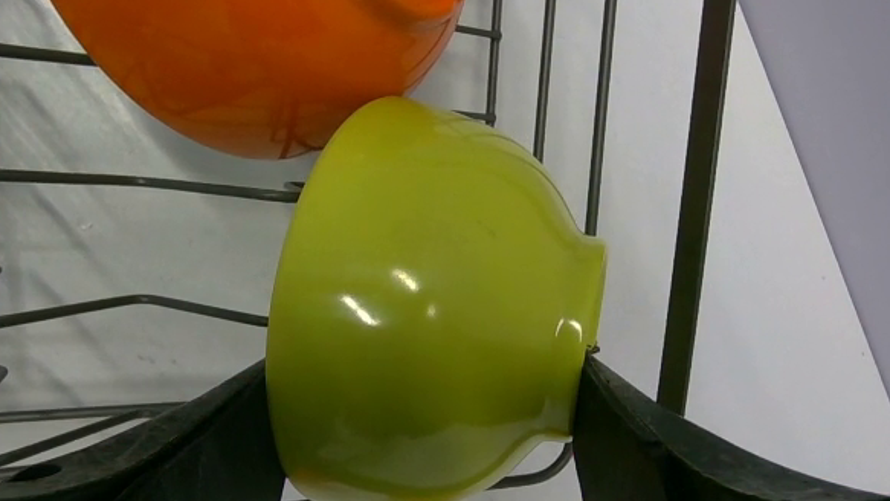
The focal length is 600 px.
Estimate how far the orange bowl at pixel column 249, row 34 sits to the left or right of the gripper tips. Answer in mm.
left 37

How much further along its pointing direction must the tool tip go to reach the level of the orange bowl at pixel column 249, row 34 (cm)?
3.7

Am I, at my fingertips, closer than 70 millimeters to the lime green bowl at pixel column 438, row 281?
yes

